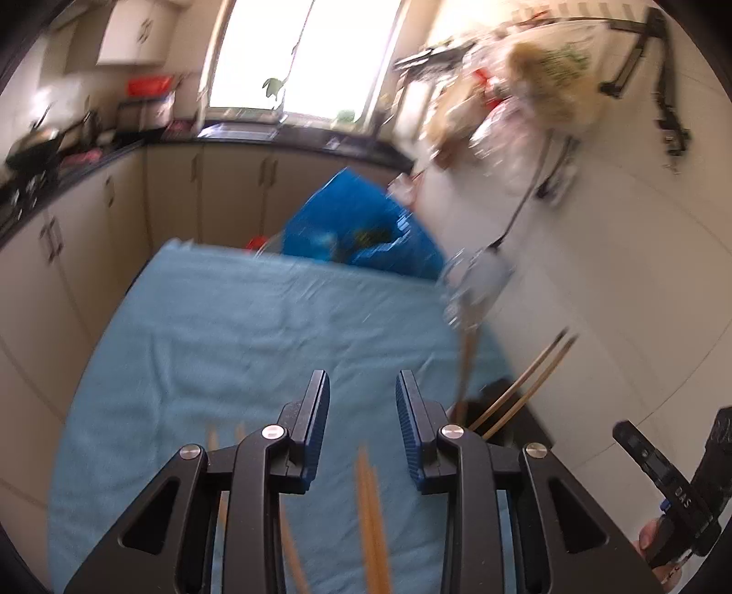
more remote of the spot at pixel (x=274, y=158) and the spot at pixel (x=174, y=442): spot at pixel (x=274, y=158)
direct distance the spot at pixel (x=429, y=396)–the spot at pixel (x=125, y=262) (inches): 61
the spot at pixel (x=125, y=262) z distance from camera (inches): 42
the spot at pixel (x=262, y=397) to the spot at pixel (x=274, y=158) straight line (inches): 49
deeper object, the spot at pixel (x=399, y=360) vs the spot at pixel (x=262, y=397): spot at pixel (x=399, y=360)
